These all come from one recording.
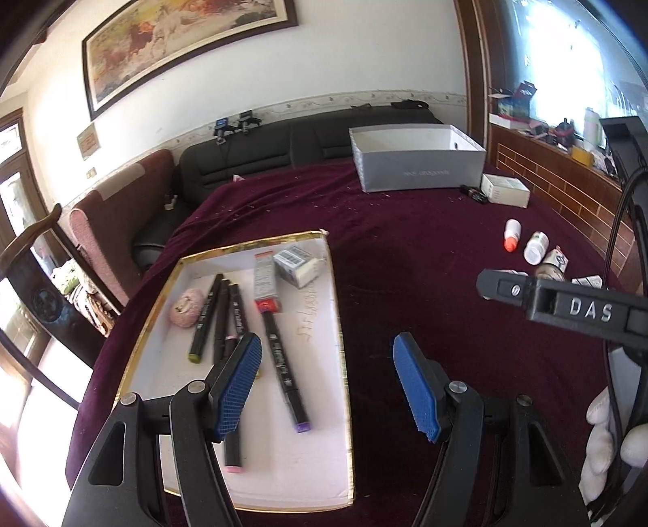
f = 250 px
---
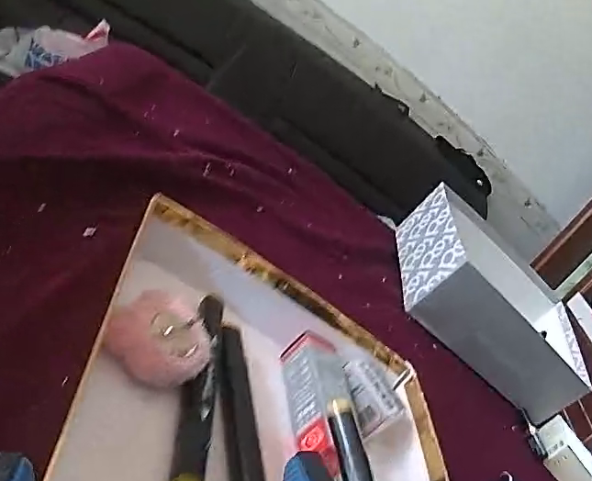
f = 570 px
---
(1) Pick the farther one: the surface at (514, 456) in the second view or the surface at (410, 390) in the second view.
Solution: surface at (514, 456) in the second view
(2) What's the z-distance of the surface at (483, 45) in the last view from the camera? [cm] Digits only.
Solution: 175.4
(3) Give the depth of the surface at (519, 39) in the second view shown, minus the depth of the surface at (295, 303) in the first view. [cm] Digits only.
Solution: 145.2
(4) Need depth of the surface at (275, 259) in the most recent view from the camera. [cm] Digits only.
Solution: 47.7
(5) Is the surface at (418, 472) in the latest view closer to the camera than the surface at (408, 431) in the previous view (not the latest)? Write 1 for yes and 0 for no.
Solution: 0
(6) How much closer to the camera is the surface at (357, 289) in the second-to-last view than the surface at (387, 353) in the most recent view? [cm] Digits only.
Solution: 9.3
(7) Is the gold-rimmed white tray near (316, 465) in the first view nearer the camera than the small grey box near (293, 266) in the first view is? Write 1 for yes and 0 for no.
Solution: 1
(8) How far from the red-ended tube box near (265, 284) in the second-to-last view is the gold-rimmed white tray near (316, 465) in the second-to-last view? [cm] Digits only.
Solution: 20.1
